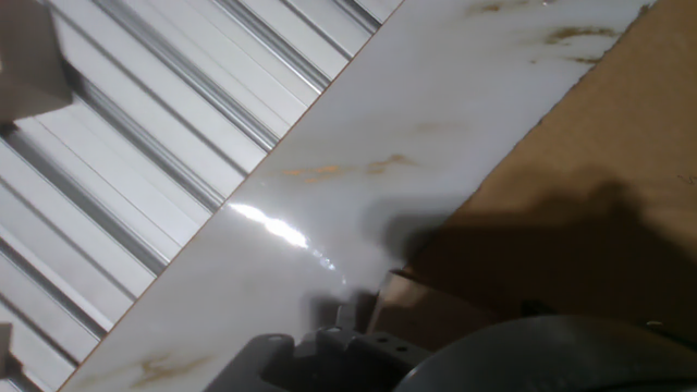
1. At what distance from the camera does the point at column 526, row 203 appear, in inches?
I'd estimate 10.8 inches.
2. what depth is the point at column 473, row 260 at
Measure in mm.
Close to 271 millimetres.
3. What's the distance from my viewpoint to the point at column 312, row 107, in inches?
It's roughly 11.0 inches from the lens.
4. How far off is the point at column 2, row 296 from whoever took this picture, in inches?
About 10.4 inches.
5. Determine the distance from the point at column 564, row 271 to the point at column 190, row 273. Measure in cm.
Roughly 20.5 centimetres.
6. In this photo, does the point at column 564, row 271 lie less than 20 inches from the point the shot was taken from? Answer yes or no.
Yes
